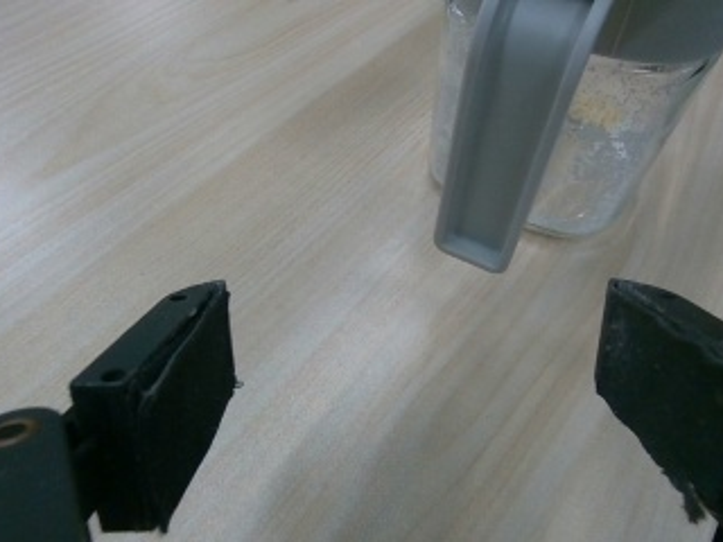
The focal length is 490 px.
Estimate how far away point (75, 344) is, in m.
0.148
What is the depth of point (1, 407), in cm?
13.7
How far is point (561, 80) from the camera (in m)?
0.098
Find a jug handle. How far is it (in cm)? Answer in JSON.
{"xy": [534, 35], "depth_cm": 9.7}
